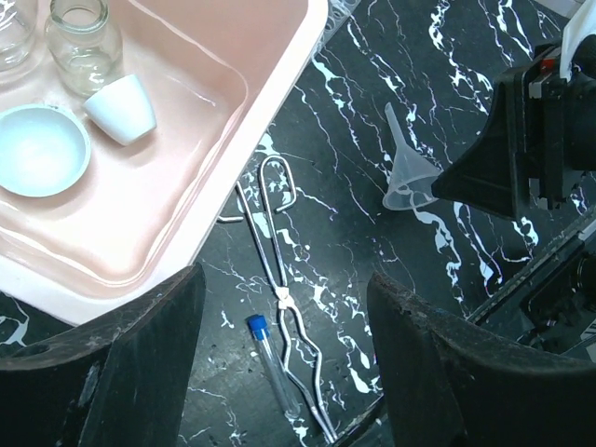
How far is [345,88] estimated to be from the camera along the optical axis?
387mm

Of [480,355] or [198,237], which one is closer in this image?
[480,355]

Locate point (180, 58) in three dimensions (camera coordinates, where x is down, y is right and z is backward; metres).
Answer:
(-0.129, -0.092, -0.311)

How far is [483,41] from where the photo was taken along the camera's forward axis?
465 millimetres

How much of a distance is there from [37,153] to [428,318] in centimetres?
28.4

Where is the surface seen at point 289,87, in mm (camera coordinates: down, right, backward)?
(-68, -4, -202)

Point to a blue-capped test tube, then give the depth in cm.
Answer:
(271, 363), 31.5 cm

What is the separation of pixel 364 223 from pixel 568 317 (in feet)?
0.821

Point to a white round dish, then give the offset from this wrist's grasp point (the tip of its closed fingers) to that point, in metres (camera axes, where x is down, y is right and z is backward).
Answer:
(34, 149), offset (-0.071, -0.176, -0.122)

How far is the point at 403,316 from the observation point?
10.0cm

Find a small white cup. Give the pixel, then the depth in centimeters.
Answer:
(122, 107), 27.3 centimeters

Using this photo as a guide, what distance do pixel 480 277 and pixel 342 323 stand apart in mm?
162

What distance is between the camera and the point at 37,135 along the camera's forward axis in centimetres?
27.2

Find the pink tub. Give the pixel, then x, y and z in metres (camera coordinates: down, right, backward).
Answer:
(274, 88), at (-0.066, -0.012, -0.198)

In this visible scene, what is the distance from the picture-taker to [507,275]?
0.422m

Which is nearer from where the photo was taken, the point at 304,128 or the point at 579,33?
the point at 579,33

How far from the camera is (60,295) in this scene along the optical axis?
0.492ft

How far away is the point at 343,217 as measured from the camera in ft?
1.193

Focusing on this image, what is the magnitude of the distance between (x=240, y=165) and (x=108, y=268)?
16.0 centimetres

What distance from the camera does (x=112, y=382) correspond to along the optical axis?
0.243ft

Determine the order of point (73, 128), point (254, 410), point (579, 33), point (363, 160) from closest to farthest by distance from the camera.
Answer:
point (579, 33)
point (73, 128)
point (254, 410)
point (363, 160)
